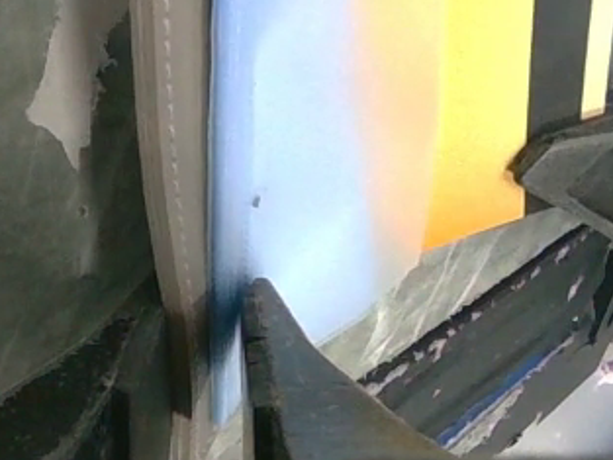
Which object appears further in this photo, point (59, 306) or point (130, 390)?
point (59, 306)

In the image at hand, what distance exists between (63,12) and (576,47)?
11.3 cm

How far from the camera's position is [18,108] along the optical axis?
112 millimetres

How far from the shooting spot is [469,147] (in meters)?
0.18

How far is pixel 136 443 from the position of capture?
9.6cm

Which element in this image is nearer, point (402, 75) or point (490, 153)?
point (402, 75)

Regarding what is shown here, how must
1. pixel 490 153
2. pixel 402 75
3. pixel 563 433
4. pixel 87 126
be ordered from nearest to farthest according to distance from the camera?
pixel 87 126, pixel 402 75, pixel 490 153, pixel 563 433

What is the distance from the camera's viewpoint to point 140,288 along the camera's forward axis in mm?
149

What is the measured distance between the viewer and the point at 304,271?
0.519ft

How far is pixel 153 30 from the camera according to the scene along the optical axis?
0.11 m

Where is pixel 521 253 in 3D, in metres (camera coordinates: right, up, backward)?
(0.073, -0.008, -0.298)

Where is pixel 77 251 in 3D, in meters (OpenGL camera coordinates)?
(-0.037, -0.003, -0.134)

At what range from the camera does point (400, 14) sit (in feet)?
0.48

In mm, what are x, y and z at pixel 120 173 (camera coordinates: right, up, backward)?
(-30, 9, -133)

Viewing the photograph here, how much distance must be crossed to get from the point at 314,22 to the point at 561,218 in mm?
205

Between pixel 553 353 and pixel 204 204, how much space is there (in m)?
0.28

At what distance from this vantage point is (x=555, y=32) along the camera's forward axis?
17.4 centimetres

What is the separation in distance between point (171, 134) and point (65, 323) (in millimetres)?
41

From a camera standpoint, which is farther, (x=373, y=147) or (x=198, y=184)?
(x=373, y=147)

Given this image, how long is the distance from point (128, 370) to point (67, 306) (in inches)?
1.77

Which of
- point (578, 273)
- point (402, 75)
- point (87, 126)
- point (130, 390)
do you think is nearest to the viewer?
point (130, 390)

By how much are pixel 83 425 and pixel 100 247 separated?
60 mm

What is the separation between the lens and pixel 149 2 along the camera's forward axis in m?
0.11
